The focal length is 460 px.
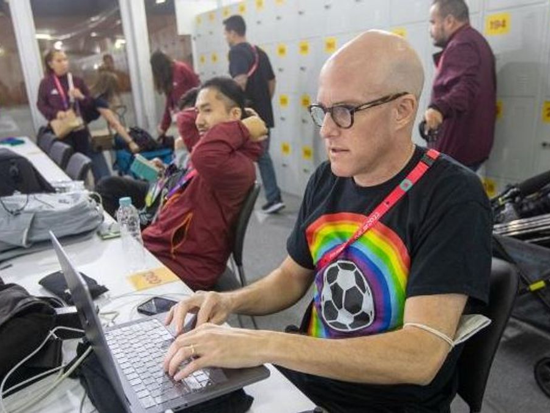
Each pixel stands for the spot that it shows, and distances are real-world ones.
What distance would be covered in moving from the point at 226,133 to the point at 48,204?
0.71 metres

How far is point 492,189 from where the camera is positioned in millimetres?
2965

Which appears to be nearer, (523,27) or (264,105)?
(523,27)

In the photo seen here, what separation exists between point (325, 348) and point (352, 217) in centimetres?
36

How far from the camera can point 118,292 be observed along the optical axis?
134cm

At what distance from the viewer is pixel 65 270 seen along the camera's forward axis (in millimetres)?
1019

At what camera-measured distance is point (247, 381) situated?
2.72ft

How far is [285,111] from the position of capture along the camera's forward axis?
15.6ft

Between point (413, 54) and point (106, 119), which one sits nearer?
point (413, 54)

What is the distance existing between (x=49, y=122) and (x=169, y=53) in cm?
200

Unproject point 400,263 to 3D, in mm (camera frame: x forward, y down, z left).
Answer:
(986, 122, -271)

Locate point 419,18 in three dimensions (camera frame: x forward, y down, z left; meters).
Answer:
(3.15, -1.30, -1.00)

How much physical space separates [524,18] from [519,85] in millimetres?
373

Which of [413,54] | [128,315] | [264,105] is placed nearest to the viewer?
[413,54]

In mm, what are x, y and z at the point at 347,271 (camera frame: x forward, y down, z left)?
(1076, 153, -171)

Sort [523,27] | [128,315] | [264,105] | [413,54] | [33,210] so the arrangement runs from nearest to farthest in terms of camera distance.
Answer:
[413,54] → [128,315] → [33,210] → [523,27] → [264,105]

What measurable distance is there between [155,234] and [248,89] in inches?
103

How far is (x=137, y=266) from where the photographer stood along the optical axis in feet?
4.96

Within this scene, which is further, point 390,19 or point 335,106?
point 390,19

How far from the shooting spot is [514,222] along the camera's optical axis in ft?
6.63

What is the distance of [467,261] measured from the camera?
2.90 ft

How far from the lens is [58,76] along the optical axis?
15.2 feet

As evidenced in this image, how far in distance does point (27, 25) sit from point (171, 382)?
5.46 meters
